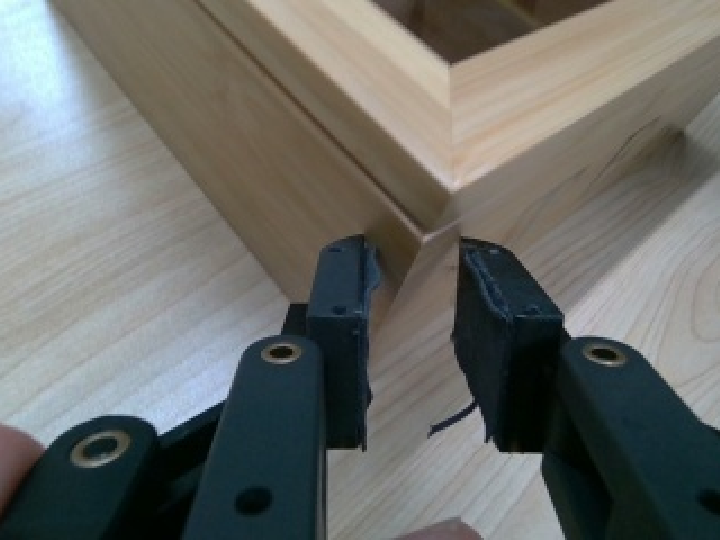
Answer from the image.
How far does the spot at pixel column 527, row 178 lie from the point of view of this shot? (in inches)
The camera is separated from the spot at pixel column 527, row 178 by 4.0 in.
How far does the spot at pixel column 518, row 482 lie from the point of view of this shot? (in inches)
The camera is separated from the spot at pixel column 518, row 482 by 5.8 in.
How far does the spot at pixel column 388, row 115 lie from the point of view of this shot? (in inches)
The camera is separated from the spot at pixel column 388, row 115 by 3.2 in.
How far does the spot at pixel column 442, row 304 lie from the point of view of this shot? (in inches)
The camera is separated from the spot at pixel column 442, row 304 by 6.3 in.
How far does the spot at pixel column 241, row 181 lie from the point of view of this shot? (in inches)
The camera is separated from the spot at pixel column 241, row 181 by 5.7 in.
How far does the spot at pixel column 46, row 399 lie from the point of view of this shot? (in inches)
The camera is separated from the spot at pixel column 46, row 399 by 5.3 in.
